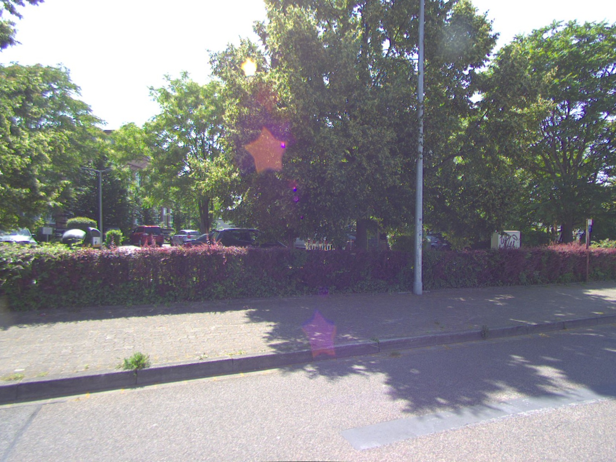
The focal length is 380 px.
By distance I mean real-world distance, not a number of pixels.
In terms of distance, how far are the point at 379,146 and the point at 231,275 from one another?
4211 mm

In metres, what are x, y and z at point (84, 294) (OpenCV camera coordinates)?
(-3.80, 1.03, 6.44)

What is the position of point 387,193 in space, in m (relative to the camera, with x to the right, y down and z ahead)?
(2.11, -0.95, 10.05)

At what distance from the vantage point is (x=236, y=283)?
7.56 m

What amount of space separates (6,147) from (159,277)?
17.5 feet

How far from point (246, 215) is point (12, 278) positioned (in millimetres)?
5363

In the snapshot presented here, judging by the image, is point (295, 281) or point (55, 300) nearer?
point (55, 300)

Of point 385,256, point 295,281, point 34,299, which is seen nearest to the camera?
point 34,299

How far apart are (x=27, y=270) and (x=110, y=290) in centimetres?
125

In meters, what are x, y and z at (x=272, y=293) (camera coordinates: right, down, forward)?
(-0.73, 1.25, 7.85)

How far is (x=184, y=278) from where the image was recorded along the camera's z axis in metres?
7.10

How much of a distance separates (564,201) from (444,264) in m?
12.0

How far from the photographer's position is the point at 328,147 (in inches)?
315

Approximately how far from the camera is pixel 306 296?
315 inches

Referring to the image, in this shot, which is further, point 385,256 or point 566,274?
point 566,274

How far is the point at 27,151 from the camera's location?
8.39 meters

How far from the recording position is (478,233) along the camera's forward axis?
449 inches

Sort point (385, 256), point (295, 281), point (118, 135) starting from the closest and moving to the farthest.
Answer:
point (295, 281) → point (385, 256) → point (118, 135)

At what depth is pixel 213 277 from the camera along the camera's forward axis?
7375 millimetres

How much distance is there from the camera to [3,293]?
19.5ft

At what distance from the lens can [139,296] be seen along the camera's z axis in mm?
6778

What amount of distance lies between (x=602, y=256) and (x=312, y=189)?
11.3 meters

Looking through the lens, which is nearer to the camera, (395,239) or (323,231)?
(323,231)
